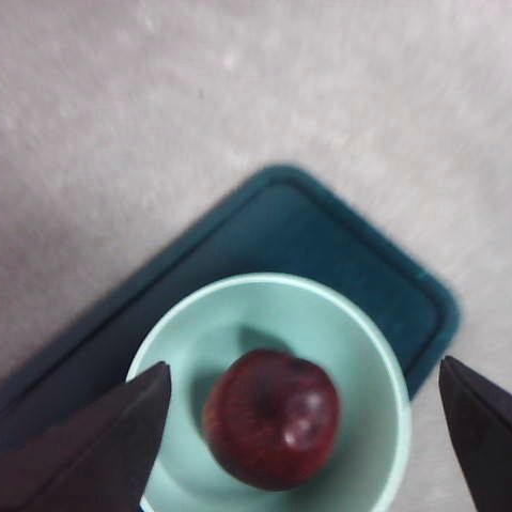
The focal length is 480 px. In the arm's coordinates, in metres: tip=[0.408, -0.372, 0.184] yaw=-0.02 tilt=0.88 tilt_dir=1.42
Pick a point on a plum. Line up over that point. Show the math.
Plum: pixel (269, 419)
Spot straight below the gripper: (278, 434)
Offset right in the image ≈ -0.004 m
Offset up in the image ≈ 0.006 m
Image right, in the arm's axes = (cos(yaw), sin(yaw)) = (cos(-0.02), sin(-0.02)) = (1.000, -0.020)
Image up, in the arm's axes = (-sin(yaw), cos(yaw)) = (0.020, 1.000)
Move = offset right × image right + offset up × image up = -0.004 × (1.000, -0.020) + 0.006 × (0.020, 1.000) = (-0.004, 0.006) m
Goal = tip + move = (0.408, -0.372) + (-0.004, 0.006) = (0.404, -0.366) m
Length of the move = √((-0.004)² + 0.006²) = 0.007 m
Lined up before moving (within 0.02 m)? 0.007 < 0.02, so yes
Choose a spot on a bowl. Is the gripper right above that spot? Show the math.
Bowl: pixel (374, 428)
Spot straight below the gripper: (278, 434)
Offset right in the image ≈ 0.047 m
Offset up in the image ≈ 0.007 m
Image right, in the arm's axes = (cos(yaw), sin(yaw)) = (cos(-0.02), sin(-0.02)) = (1.000, -0.020)
Image up, in the arm's axes = (-sin(yaw), cos(yaw)) = (0.020, 1.000)
Move = offset right × image right + offset up × image up = 0.047 × (1.000, -0.020) + 0.007 × (0.020, 1.000) = (0.047, 0.006) m
Goal = tip + move = (0.408, -0.372) + (0.047, 0.006) = (0.455, -0.366) m
Length of the move = √(0.047² + 0.006²) = 0.047 m
Lined up (within 0.02 m)? 0.047 ≥ 0.02, so no
